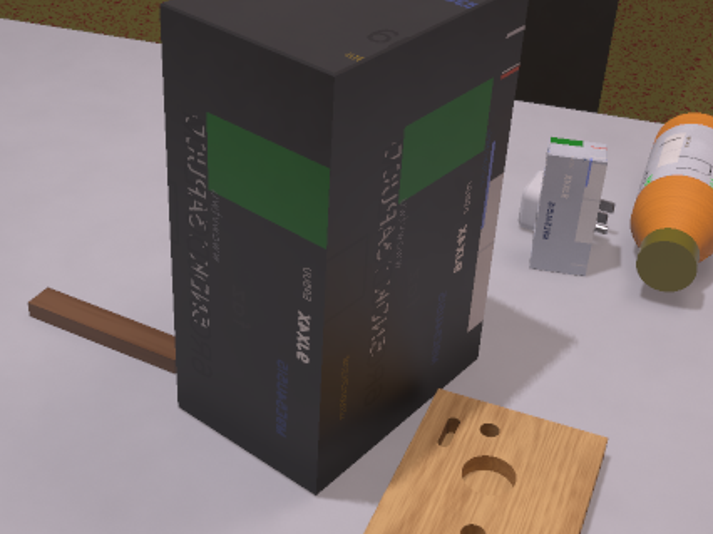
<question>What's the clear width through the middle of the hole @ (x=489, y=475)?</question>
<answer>about 2.2 cm</answer>
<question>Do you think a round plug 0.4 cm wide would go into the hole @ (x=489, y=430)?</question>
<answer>yes</answer>
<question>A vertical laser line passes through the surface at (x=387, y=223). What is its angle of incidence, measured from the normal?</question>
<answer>about 90 deg</answer>
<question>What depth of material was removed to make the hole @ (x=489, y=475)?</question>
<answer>about 0.8 cm</answer>
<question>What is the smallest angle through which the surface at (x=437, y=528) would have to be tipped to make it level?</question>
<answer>about 0 deg</answer>
